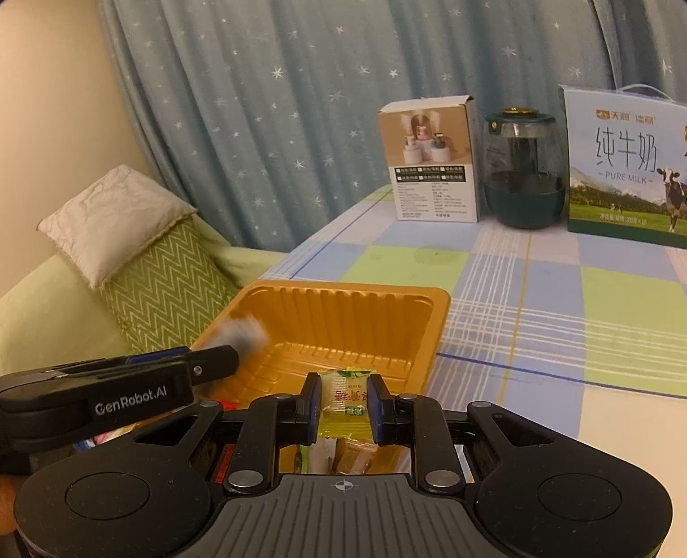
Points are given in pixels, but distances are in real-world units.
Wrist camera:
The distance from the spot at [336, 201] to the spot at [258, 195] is 31 centimeters.
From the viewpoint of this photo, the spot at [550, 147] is 36 centimeters away.
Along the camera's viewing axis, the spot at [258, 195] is 106 centimeters out.
